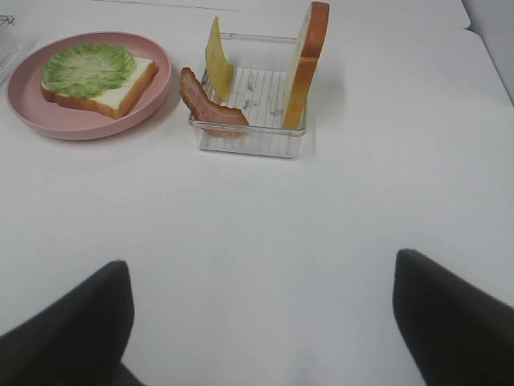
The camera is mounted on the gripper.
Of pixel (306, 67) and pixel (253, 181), pixel (253, 181) is lower.
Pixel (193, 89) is 66 millimeters above the work surface.
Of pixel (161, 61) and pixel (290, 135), pixel (161, 61) is lower.
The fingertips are 237 millimeters off the work surface.
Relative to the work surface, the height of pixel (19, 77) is 25 millimeters.
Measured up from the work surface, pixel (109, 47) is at 28 millimeters.
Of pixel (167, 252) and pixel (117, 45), pixel (117, 45) is higher.
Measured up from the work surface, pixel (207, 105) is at 39 millimeters.
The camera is 350 millimeters above the work surface.
